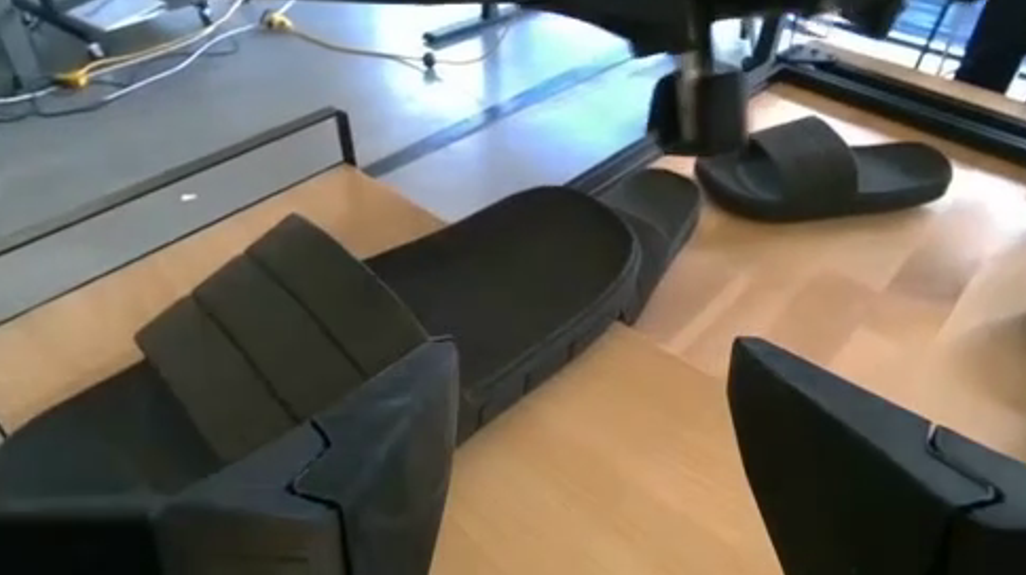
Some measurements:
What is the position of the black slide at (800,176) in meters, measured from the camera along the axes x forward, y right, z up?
[0.581, 0.241, 0.068]
